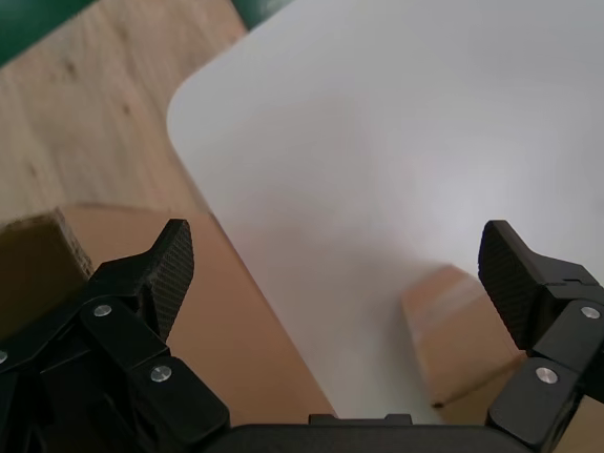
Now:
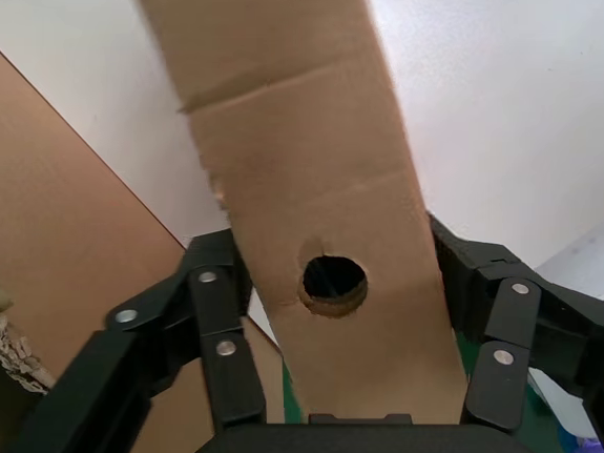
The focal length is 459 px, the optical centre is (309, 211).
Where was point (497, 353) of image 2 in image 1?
on the gripper
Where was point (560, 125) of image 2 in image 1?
out of view
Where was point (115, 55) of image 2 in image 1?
[357, 288]
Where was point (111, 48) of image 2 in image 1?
[356, 283]
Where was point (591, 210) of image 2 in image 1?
out of view
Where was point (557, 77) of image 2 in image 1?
out of view
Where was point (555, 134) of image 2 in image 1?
out of view
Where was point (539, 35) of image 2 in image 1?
out of view
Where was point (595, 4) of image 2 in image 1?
out of view
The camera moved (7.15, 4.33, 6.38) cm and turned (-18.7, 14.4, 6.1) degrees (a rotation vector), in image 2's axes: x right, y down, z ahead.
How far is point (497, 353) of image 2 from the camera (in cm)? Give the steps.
Match in image 1: it moves with the camera, so can't triangulate
Depth ≈ 9.4 cm
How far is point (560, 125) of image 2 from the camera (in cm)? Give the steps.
Match in image 1: out of view, so can't triangulate
Depth ≈ 36.0 cm
